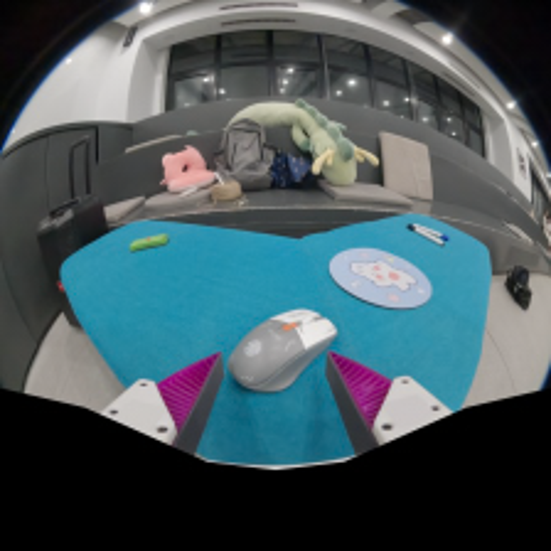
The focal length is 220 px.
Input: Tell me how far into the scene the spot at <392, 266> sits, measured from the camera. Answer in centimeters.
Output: approximately 38.3 cm
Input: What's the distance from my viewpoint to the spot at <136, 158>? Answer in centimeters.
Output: approximately 110.3 cm
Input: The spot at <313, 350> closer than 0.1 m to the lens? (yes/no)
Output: no
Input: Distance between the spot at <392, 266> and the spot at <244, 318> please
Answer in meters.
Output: approximately 0.299 m
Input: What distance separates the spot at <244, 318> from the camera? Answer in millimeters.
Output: approximately 283 mm
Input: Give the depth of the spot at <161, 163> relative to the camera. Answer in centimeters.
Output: approximately 115.9 cm
